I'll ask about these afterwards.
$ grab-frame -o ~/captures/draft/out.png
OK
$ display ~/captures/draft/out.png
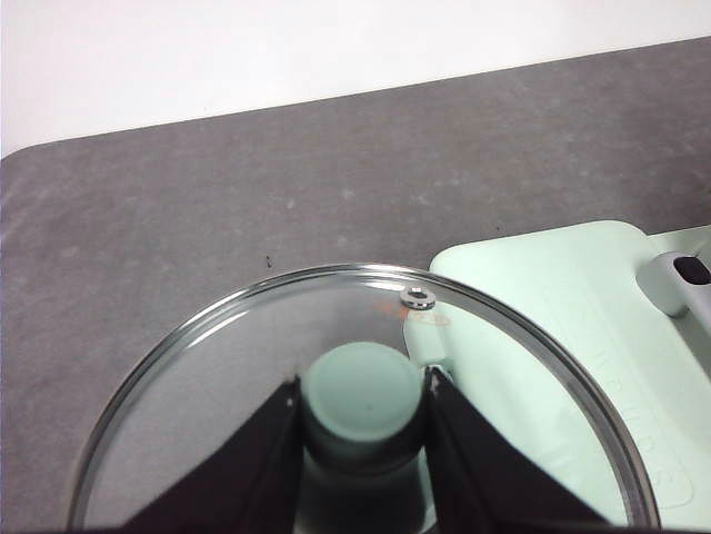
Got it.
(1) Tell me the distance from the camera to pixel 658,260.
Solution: 31.8 cm
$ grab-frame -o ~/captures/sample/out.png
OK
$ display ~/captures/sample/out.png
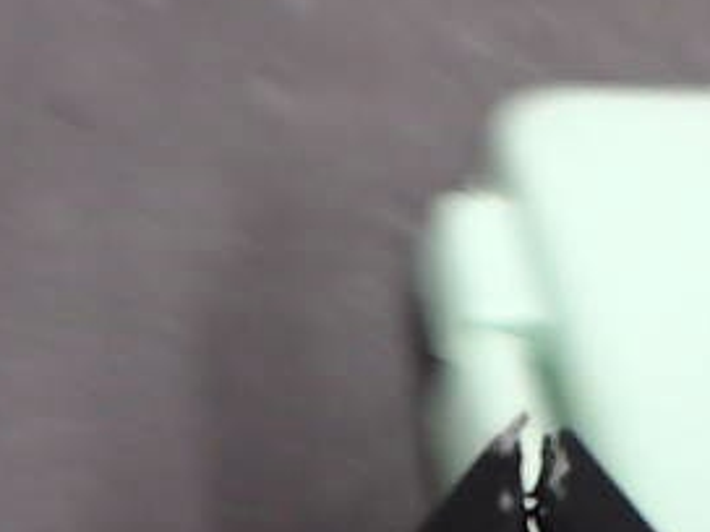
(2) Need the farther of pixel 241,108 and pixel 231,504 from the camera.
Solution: pixel 241,108
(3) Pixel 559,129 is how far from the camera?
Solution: 35.0 cm
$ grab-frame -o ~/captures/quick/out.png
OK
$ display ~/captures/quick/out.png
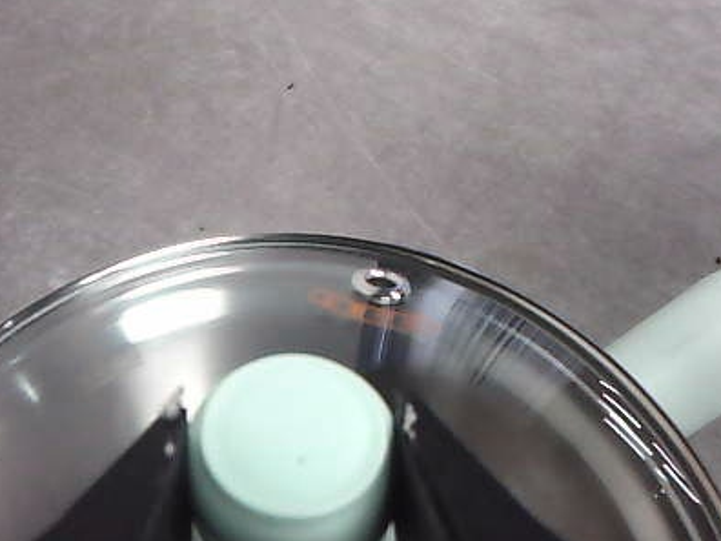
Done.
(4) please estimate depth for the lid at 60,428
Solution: 16.1 cm
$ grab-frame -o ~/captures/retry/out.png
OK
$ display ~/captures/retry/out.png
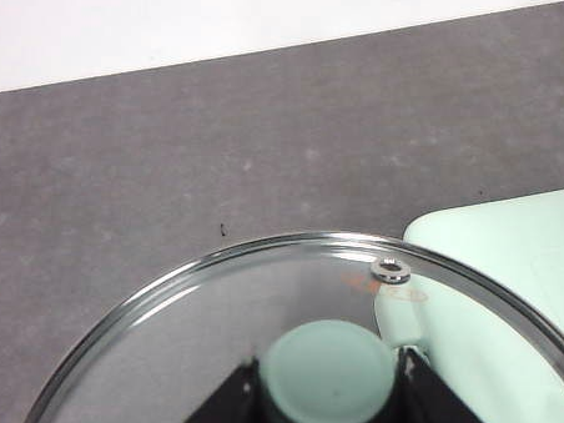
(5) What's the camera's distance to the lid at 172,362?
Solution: 16.6 cm
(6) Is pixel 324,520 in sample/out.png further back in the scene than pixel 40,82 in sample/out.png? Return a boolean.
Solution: false
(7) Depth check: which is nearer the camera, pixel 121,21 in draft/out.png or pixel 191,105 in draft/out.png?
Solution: pixel 121,21 in draft/out.png
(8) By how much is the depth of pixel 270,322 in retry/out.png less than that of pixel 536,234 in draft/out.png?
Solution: 20.8 cm
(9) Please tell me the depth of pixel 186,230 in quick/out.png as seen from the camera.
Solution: 39.7 cm
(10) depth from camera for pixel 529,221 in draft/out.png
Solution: 50.9 cm
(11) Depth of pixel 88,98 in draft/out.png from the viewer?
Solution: 63.1 cm
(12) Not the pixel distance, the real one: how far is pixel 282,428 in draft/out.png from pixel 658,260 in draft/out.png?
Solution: 30.4 cm
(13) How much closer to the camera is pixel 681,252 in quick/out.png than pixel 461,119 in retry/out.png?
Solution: 14.8 cm
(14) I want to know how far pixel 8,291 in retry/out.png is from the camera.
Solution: 49.3 cm
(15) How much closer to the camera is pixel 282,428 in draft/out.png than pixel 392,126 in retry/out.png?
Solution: 48.1 cm
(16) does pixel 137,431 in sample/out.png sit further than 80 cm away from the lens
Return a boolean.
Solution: false
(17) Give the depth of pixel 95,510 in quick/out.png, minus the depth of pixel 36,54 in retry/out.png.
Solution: -58.8 cm
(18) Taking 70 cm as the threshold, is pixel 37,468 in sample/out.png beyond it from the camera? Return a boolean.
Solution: false
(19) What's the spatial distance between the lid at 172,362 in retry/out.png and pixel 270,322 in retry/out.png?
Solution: 3.0 cm
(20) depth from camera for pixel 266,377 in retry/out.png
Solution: 10.5 cm
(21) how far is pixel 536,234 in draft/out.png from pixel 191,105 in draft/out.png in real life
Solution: 49.0 cm
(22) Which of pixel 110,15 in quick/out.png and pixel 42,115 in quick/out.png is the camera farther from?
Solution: pixel 110,15 in quick/out.png
